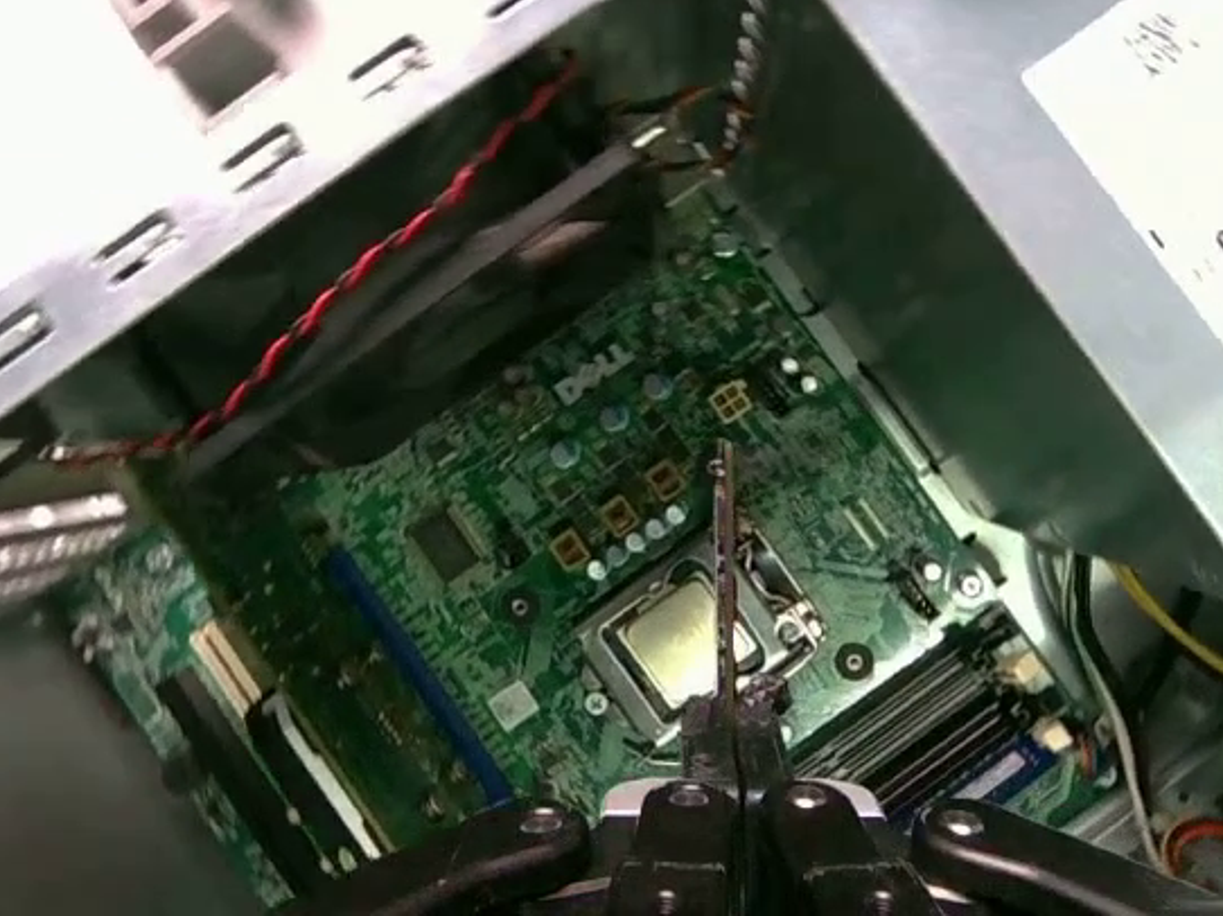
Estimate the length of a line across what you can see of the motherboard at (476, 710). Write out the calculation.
Actual span ≈ 24.5 cm
Endpoints: (226, 838), (920, 484)
Span in pixels = sqrt((920 - 226)^2 + (838 - 484)^2) = 779 px
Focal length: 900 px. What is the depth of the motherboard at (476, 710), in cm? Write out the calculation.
Depth = focal length * actual span / span in pixels = 900 * 24.5 / 779 = 28.3 cm
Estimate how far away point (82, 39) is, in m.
0.300
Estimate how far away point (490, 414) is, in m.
0.284
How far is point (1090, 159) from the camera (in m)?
0.144
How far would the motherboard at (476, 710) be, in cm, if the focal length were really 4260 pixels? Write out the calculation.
Depth = focal length * actual span / span in pixels = 4260 * 24.5 / 779 = 134.0 cm
